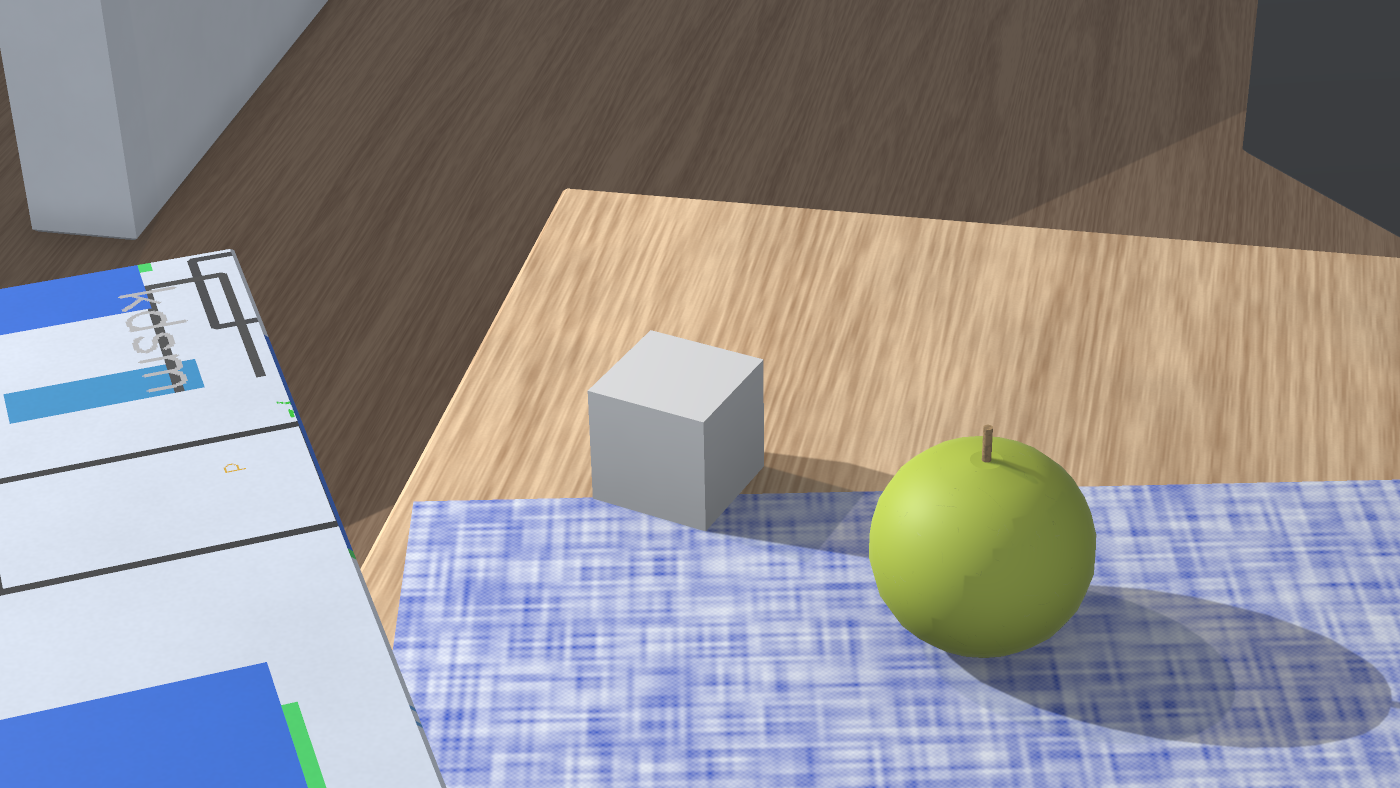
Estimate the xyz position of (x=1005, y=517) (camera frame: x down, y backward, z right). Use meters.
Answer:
(0.032, -0.664, 0.078)

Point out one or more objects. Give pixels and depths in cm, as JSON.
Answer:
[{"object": "block", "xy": [677, 429], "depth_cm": 73.3}]

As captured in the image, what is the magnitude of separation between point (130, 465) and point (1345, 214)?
1.995 metres

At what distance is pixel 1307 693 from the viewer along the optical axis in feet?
2.234

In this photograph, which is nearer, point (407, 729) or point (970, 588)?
point (407, 729)

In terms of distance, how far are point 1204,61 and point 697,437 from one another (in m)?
1.907

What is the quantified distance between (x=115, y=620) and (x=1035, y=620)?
35.1 cm

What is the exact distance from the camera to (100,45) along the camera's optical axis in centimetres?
217.0

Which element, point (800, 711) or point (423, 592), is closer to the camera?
point (800, 711)

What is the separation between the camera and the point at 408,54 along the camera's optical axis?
2.588 metres

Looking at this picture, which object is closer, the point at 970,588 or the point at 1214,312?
the point at 970,588

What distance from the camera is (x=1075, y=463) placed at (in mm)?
775

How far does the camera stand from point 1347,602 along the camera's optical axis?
71.4cm

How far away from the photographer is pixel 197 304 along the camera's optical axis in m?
0.438

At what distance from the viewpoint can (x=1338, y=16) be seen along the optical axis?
0.617 m

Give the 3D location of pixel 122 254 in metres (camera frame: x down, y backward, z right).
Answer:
(-0.121, -2.252, -0.501)

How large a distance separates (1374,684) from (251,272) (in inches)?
64.84

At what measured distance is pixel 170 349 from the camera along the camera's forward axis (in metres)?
0.425
